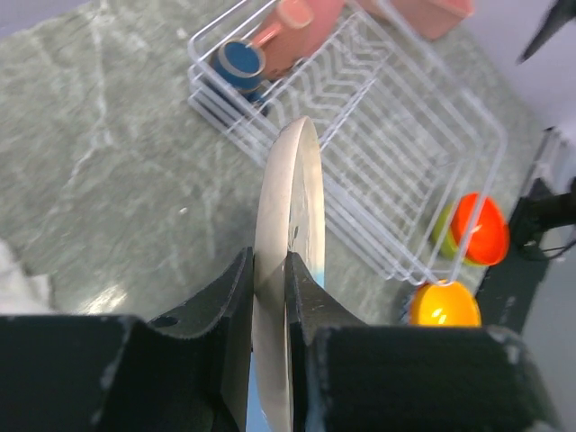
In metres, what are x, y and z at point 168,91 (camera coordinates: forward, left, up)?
(0.456, 0.153, 0.165)

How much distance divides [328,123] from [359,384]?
1.824 ft

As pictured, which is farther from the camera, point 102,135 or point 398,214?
point 398,214

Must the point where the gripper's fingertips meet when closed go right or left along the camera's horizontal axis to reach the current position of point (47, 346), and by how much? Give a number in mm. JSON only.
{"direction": "left", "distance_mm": 16}

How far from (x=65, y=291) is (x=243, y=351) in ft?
1.10

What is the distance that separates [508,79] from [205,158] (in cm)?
80.2

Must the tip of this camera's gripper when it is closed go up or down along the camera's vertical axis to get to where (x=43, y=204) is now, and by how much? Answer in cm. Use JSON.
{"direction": "up", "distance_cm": 3.2}

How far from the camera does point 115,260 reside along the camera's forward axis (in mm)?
381

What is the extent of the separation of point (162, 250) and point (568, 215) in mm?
722

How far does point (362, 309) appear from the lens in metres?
0.50

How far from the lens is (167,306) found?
0.39 m

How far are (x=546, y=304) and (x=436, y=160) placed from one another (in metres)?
0.36

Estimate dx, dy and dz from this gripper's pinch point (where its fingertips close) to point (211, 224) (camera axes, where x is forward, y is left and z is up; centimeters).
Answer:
(28.7, 8.8, 1.0)

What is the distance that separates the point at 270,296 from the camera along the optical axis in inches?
5.57

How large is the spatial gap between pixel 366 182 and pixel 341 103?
0.14 meters

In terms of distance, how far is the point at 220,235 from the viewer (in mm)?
438

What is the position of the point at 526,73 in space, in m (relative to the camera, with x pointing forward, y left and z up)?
(0.823, -0.567, 0.342)

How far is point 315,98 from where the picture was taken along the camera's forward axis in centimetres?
55.8

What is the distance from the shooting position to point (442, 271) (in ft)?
1.87

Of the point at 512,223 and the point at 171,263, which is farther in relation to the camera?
the point at 512,223

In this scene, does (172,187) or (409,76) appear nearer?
(172,187)

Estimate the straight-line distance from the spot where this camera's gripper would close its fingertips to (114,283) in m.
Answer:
0.29

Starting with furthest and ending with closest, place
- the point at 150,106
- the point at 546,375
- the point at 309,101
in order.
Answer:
the point at 546,375 → the point at 309,101 → the point at 150,106

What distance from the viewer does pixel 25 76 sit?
0.39 m

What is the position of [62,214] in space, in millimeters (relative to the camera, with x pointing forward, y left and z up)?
(370, 238, 4)

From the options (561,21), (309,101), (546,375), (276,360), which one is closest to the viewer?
(276,360)

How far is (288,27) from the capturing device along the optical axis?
0.42m
